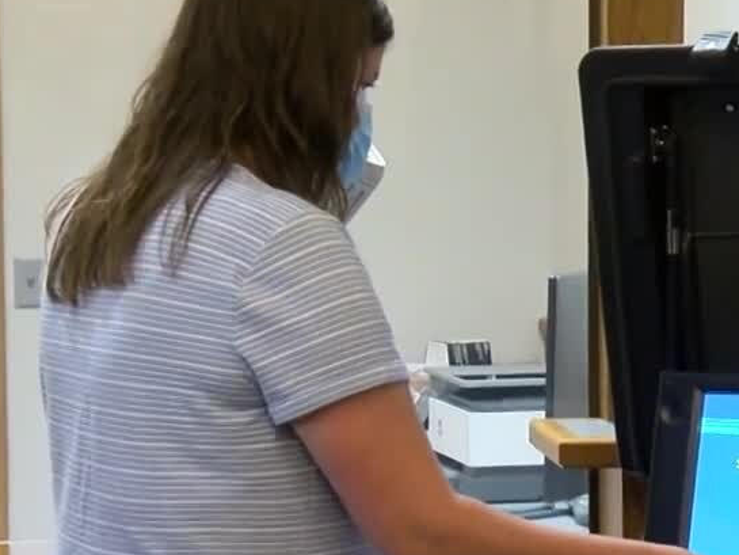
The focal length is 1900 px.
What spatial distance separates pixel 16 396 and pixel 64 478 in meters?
0.94

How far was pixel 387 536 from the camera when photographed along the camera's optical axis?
122 cm

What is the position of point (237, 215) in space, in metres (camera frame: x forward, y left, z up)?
(1.25, 0.09, 0.04)

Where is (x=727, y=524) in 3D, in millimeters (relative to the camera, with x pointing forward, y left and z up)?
(1565, -299, -206)

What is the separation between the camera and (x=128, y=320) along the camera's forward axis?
1.27 m

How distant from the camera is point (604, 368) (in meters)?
2.25

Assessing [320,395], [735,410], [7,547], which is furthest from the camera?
[7,547]

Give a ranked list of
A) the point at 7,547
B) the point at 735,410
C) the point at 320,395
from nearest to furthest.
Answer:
1. the point at 320,395
2. the point at 735,410
3. the point at 7,547

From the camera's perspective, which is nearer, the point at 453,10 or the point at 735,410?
the point at 735,410

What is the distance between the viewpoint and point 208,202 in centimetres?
125

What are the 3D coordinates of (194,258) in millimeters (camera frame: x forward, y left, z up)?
(1245, 114, 12)

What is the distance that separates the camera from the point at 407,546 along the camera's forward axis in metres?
1.22

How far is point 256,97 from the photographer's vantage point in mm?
1290

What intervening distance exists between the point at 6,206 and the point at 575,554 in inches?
51.5

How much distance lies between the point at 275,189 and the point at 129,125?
5.9 inches

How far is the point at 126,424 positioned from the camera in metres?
1.28

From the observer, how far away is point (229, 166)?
128 cm

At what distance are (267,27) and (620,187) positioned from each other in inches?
20.2

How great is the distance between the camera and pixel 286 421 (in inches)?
48.9

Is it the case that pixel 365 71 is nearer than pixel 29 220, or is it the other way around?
pixel 365 71

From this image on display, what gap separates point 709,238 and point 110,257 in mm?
631

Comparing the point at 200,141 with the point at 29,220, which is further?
the point at 29,220

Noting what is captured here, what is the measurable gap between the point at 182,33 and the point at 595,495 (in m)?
1.05
